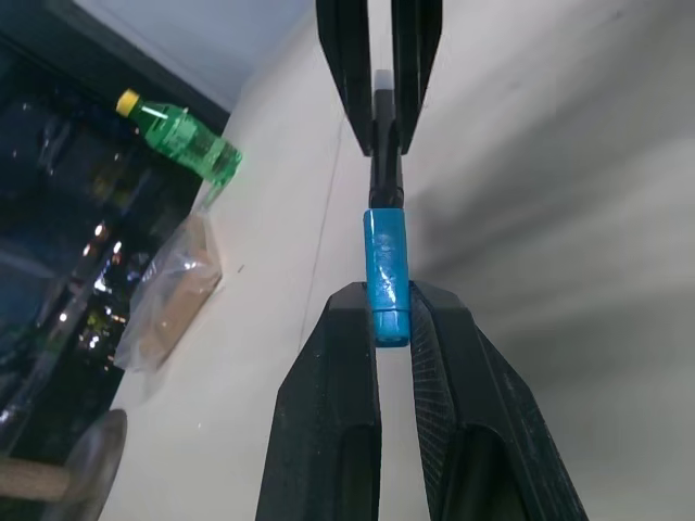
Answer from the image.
<question>Checking: how far is the spot at x=659, y=342 from my camera right now? Say it as you would aloud.</question>
<answer>one hundred nineteen millimetres</answer>
<question>If you stretched a string from the spot at x=646, y=432 straight to the cap at x=388, y=278, how long would it be? Say it as you would aloud.</question>
<answer>eighty-one millimetres</answer>
<question>Of the two, the spot at x=646, y=432 and the spot at x=462, y=194, which one is farther back?</question>
<answer>the spot at x=462, y=194</answer>
<question>In this picture, how far from the camera is the cap at x=388, y=278? Say it as you would aloud.</question>
<answer>one hundred three millimetres</answer>
<question>What's the length of the vector from the spot at x=368, y=92 to the spot at x=316, y=239? Say it as you would aloud.</question>
<answer>one hundred eighty-eight millimetres</answer>
